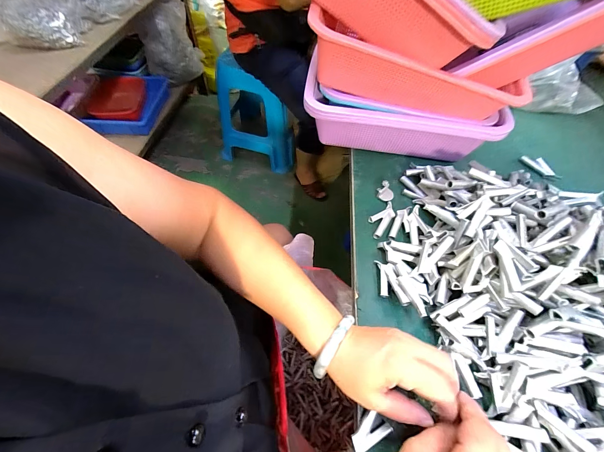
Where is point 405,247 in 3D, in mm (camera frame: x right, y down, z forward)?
(131, 27, 326)

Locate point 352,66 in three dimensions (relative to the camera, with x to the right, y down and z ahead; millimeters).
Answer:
(65, -204, 331)

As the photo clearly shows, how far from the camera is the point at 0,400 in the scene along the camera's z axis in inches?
3.94

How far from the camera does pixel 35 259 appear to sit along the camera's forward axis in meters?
0.123

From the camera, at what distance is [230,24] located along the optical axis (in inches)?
32.55

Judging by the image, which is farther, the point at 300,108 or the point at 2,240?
the point at 300,108

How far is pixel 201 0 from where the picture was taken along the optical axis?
1914 mm

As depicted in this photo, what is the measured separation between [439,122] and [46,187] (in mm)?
412

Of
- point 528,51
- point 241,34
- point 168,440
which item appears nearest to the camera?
point 168,440

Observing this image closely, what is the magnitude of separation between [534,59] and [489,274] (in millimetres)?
266

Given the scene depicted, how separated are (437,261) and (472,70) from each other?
23.5cm

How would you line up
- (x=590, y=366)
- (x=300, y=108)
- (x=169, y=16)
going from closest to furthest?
(x=590, y=366) → (x=300, y=108) → (x=169, y=16)

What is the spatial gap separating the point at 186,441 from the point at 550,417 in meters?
0.307

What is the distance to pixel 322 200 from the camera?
1271 mm

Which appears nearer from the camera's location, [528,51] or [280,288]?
[280,288]

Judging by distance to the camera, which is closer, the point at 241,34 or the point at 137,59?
the point at 241,34

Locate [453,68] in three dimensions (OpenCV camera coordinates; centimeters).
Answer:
(18.6, -19.4, 31.8)

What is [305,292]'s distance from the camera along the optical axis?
0.275 meters

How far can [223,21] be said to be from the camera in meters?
1.896

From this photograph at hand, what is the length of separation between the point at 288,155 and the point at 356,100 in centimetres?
93.9

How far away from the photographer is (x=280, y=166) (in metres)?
1.344

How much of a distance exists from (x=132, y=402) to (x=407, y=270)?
0.292 meters

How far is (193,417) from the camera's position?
0.493 ft
